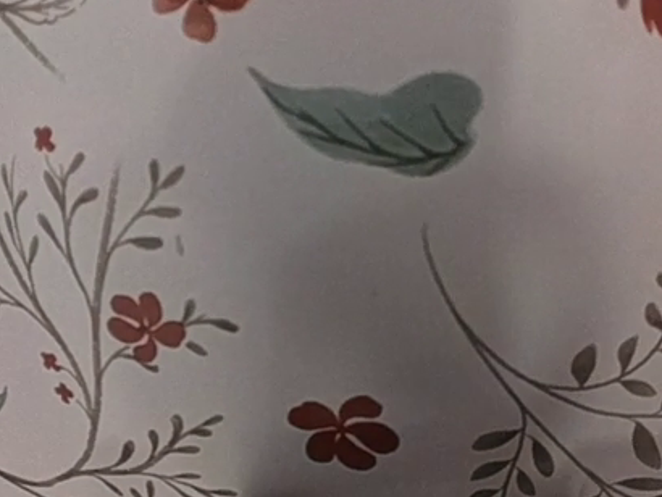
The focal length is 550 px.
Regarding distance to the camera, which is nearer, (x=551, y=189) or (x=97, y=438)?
(x=551, y=189)

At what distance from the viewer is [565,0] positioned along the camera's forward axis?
0.06 m

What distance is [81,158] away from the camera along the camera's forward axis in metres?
0.07

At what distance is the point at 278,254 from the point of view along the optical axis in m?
0.07

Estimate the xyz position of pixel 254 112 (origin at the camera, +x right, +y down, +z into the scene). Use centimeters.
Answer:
(-1.0, -1.7, 6.9)

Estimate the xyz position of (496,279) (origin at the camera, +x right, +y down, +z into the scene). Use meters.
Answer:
(0.022, 0.004, 0.073)

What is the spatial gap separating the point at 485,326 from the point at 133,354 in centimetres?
5.5

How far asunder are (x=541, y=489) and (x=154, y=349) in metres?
0.07

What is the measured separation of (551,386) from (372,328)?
0.096 feet

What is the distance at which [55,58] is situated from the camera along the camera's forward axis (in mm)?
69

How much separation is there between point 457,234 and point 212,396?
0.05 meters

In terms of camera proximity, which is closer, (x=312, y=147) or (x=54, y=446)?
(x=312, y=147)

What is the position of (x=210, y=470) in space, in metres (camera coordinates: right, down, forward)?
(-0.022, 0.039, 0.093)

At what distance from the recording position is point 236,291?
0.08 meters

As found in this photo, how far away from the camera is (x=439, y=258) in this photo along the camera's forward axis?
0.07 meters

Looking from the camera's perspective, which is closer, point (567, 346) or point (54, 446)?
point (567, 346)

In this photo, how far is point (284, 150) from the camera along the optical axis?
0.230 feet

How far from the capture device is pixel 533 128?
0.212 feet

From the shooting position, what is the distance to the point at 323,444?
0.09m

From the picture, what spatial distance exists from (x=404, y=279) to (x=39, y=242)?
0.187ft

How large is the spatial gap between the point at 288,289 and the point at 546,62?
4.6cm
